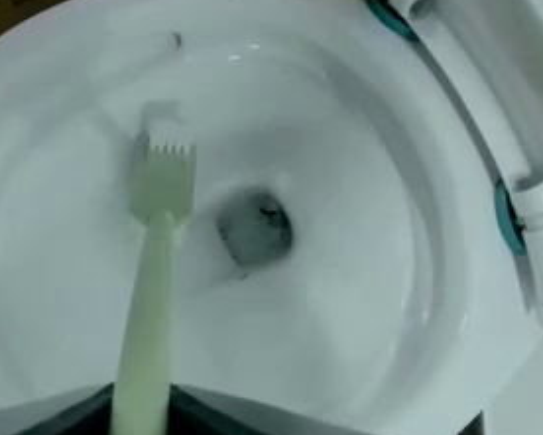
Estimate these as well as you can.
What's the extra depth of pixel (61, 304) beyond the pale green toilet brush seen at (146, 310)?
7.9 centimetres
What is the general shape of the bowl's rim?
Rounded, like an oval
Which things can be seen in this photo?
A toilet bowl, a pale green brush, part of a toilet seat with teal pads, and dark gripper fingers are in view.
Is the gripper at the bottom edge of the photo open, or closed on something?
Closed on something
